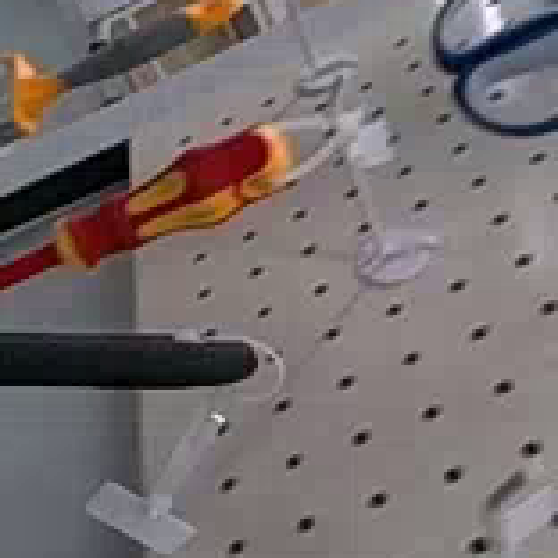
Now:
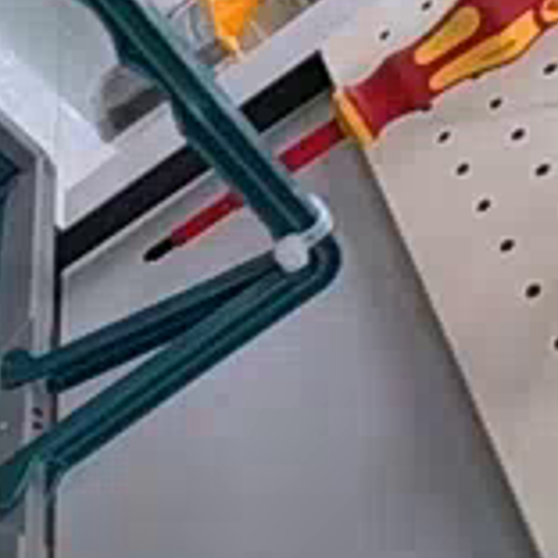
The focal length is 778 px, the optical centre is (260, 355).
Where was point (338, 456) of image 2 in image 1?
[39, 548]
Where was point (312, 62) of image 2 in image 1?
[117, 151]
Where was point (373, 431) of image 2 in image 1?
[75, 530]
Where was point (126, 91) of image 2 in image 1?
out of view
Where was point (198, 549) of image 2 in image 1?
out of view
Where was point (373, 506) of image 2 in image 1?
out of view
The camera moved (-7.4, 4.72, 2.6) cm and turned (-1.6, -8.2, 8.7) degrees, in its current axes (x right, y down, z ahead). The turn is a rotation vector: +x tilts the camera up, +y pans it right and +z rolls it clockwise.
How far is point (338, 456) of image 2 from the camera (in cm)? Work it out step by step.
In image 1: (39, 548)
Lens distortion: small
Corrected for the turn = (39, 548) rotated by (1.6, 8.2, -8.7) degrees = (185, 542)
Disparity in x = 185 - 338 = -153 px
Pixels from centre = 185 - 260 = -75 px
Depth = (focal length * move right - pixels from centre * move ahead) / disparity = (778 * (-7.4) - (-75) * 2.6) / (-153) = (-5757.2 - (-195)) / (-153) = -5562.2 / (-153) = 36.4 cm
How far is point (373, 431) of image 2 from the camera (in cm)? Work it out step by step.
In image 1: (75, 530)
Lens distortion: small
Corrected for the turn = (75, 530) rotated by (1.6, 8.2, -8.7) degrees = (216, 521)
Disparity in x = 216 - 373 = -157 px
Pixels from centre = 216 - 260 = -44 px
Depth = (focal length * move right - pixels from centre * move ahead) / disparity = (778 * (-7.4) - (-44) * 2.6) / (-157) = (-5757.2 - (-114.4)) / (-157) = -5642.8 / (-157) = 35.9 cm
